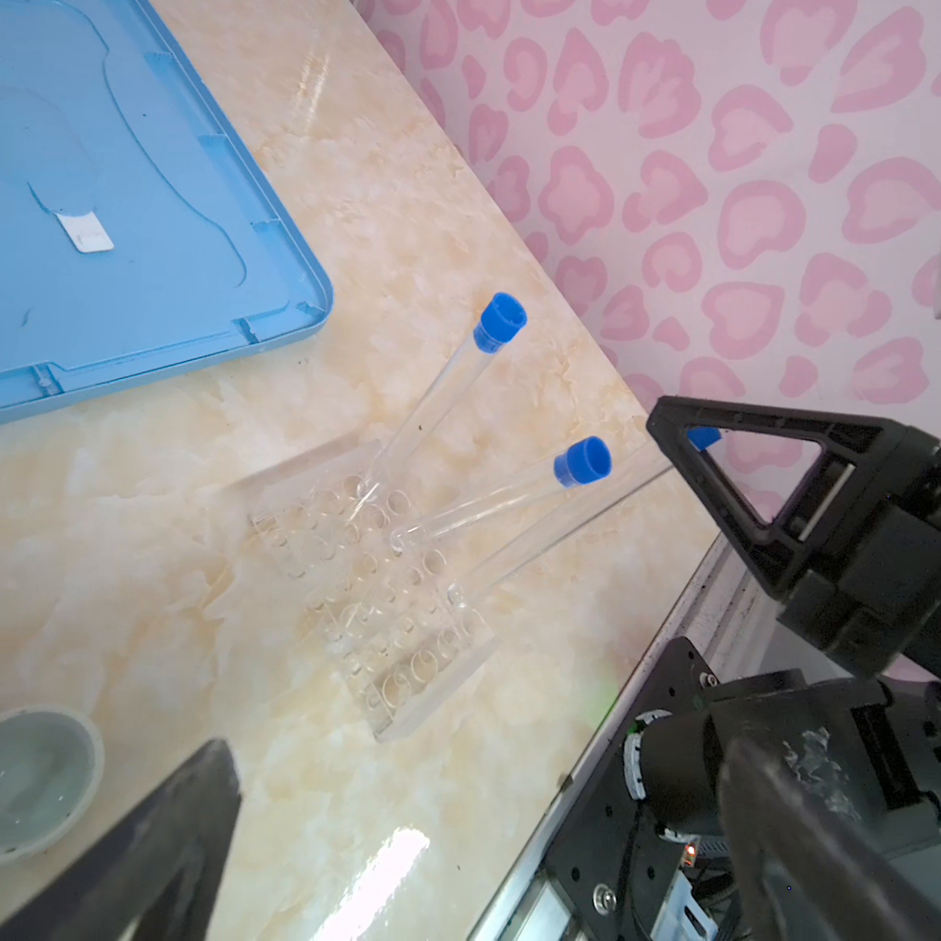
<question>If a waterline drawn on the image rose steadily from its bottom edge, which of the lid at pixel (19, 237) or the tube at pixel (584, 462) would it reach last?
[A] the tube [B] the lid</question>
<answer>B</answer>
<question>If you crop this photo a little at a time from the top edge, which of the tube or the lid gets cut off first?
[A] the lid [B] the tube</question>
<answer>A</answer>
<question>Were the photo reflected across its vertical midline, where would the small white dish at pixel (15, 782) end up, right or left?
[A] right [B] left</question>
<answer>A</answer>
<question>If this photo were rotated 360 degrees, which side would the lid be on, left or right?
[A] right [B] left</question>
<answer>B</answer>
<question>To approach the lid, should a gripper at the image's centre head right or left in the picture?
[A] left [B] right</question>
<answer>A</answer>
